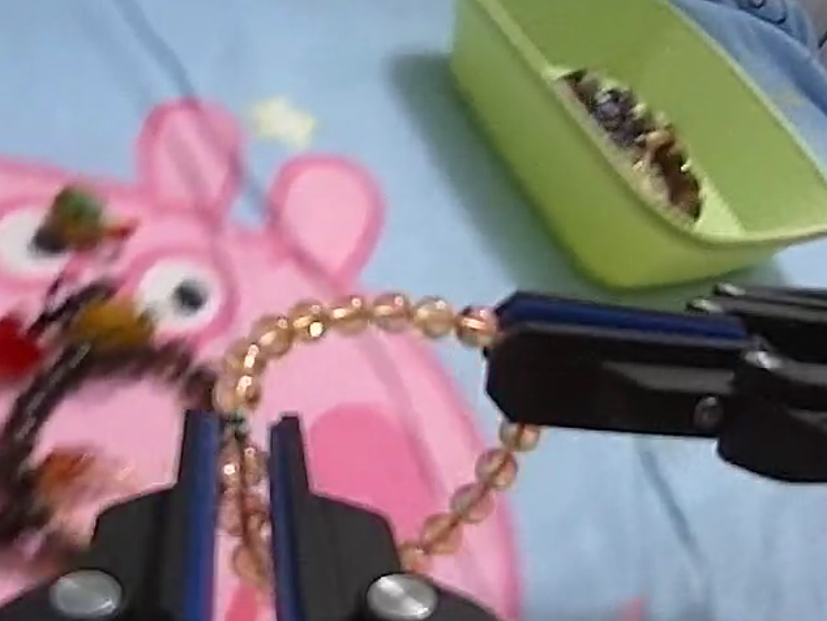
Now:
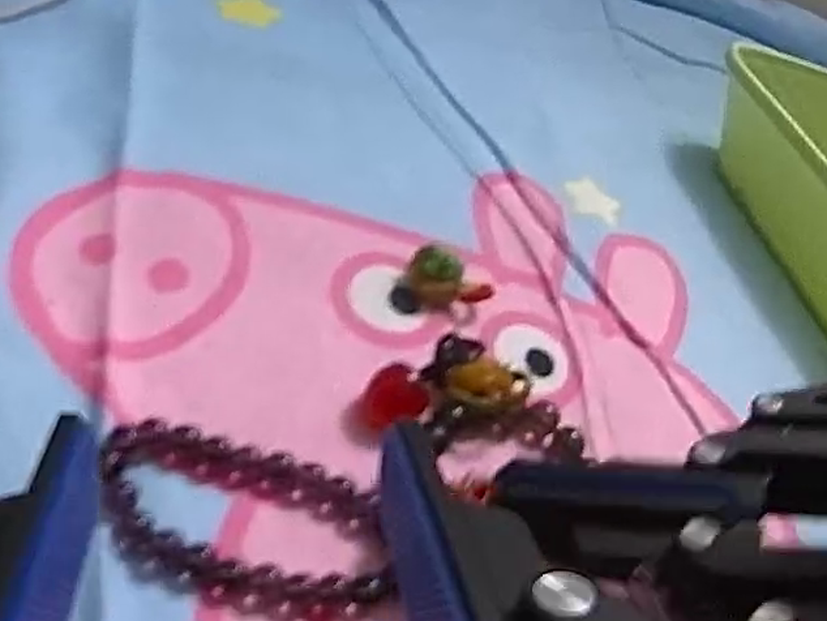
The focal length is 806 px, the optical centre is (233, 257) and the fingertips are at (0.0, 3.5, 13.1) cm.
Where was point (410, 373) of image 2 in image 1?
[25, 319]
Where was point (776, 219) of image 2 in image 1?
[505, 129]
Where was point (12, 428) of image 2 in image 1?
out of view
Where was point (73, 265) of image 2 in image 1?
out of view
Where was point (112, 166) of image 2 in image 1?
out of view
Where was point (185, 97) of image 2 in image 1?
out of view
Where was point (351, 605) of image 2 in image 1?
out of view
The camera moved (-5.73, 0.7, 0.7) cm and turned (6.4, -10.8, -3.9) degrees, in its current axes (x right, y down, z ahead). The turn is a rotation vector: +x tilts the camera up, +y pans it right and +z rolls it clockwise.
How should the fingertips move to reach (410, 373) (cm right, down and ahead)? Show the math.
Match in image 1: (25, 319)
Lens distortion: small
Without the rotation = (25, 319) rotated by (-6.4, 10.8, 3.9) degrees = (173, 399)
Disparity in x = 173 - 410 = -237 px
Pixels from centre = 173 - 233 = -60 px
Depth = (focal length * move right - pixels from centre * move ahead) / disparity = (806 * (-5.73) - (-60) * 0.7) / (-237) = (-4618.38 - (-42)) / (-237) = -4576.38 / (-237) = 19.3 cm
Right of the camera = (x - centre x) * depth / focal length = (410 - 233) * 19.3 / 806 = 4.2 cm
Down from the camera = (y - centre y) * depth / focal length = (373 - 257) * 19.3 / 806 = 2.8 cm
Offset = (right, down, depth) - fingertips = (4.2, 2.8, 19.3) - (0.0, 3.5, 13.1) = (4.2, -0.7, 6.2) cm
Between the fingers? no
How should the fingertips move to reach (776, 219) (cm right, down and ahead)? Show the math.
Match in image 1: (505, 129)
Lens distortion: too large to triangulate
Estimated depth: about 27.3 cm
Right of the camera: about 22.0 cm
Down from the camera: about -1.5 cm
Offset = (right, down, depth) - fingertips = (22.0, -1.5, 27.3) - (0.0, 3.5, 13.1) = (22.0, -5.0, 14.2) cm
Between the fingers? no
